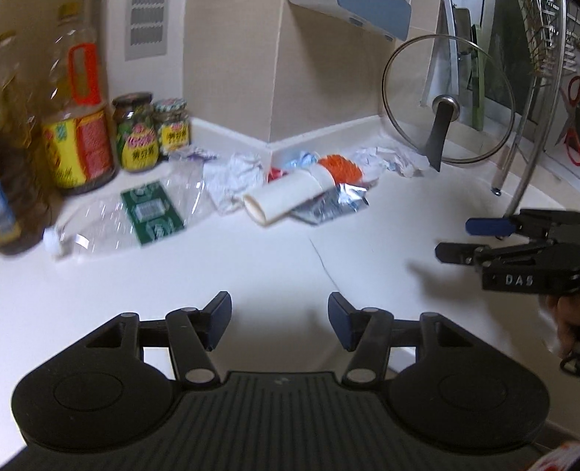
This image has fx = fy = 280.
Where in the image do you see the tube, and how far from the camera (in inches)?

(283, 198), 12 inches

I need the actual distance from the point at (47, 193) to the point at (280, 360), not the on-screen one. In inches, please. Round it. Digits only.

16

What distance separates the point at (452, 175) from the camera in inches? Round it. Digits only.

22

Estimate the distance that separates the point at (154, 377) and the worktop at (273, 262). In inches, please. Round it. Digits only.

9

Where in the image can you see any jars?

(155, 131)

